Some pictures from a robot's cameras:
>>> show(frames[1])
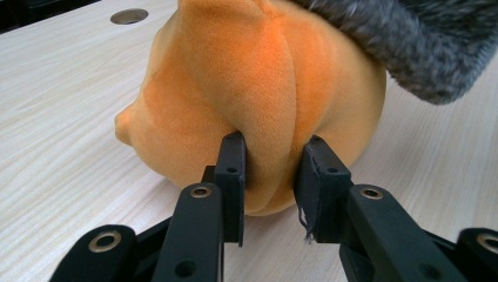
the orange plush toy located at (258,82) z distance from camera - 9.6 centimeters
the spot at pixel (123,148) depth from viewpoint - 19.1 centimeters
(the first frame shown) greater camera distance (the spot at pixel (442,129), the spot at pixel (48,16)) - the spot at pixel (48,16)
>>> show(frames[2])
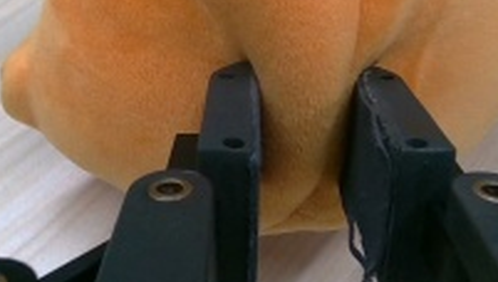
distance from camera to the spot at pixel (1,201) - 17.1 centimeters
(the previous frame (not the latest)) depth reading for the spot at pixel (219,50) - 9.7 centimeters
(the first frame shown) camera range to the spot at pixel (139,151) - 12.6 centimeters
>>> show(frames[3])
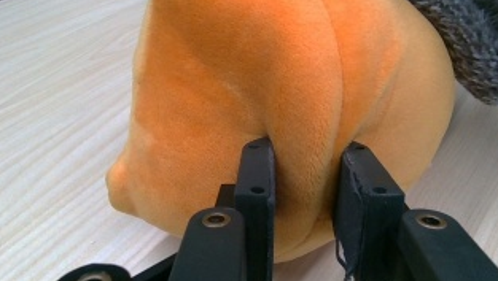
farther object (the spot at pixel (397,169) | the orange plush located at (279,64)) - the spot at pixel (397,169)
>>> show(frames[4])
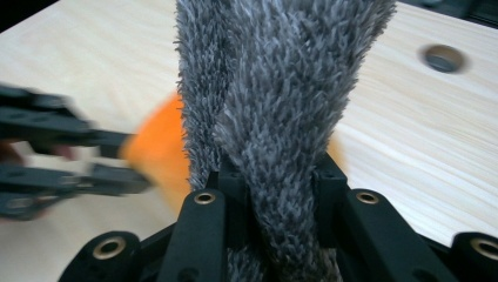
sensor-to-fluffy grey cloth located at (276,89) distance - 7.1 centimeters
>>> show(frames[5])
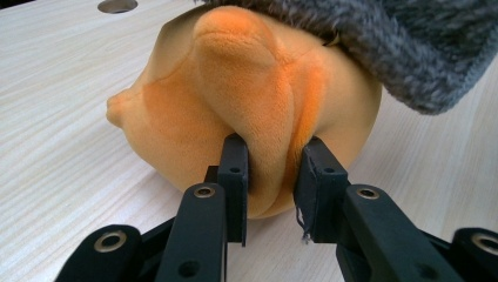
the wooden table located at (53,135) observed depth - 19.0 centimeters
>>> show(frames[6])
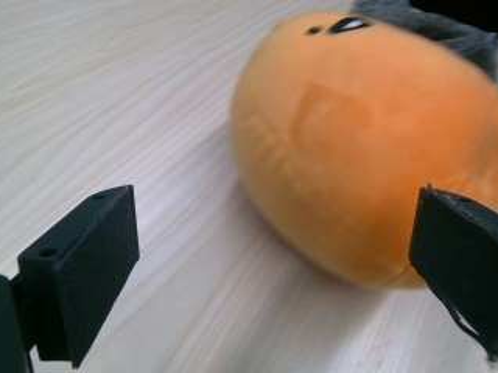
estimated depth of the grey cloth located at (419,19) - 32.8 centimeters
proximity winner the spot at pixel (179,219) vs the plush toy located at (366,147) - the plush toy located at (366,147)
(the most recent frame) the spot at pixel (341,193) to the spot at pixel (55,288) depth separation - 7.5 centimeters
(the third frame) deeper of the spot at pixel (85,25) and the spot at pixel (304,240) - the spot at pixel (85,25)
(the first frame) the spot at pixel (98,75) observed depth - 25.4 centimeters
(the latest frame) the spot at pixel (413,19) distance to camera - 32.6 centimeters
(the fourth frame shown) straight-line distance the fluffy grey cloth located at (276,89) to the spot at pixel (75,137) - 15.3 centimeters
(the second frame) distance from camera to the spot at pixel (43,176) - 17.6 centimeters
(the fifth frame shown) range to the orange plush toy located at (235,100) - 7.9 centimeters
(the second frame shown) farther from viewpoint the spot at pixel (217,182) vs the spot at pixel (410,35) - the spot at pixel (410,35)
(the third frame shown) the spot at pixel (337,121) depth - 8.7 centimeters
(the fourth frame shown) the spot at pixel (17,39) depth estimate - 37.3 centimeters
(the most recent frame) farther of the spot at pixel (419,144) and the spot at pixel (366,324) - the spot at pixel (366,324)
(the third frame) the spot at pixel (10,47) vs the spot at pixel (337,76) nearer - the spot at pixel (337,76)
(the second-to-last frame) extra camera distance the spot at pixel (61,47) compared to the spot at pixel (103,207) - 10.9 centimeters
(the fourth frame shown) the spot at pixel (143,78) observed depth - 31.5 centimeters
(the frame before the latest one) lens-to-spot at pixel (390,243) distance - 5.2 centimeters
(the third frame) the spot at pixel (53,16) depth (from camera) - 33.3 centimeters
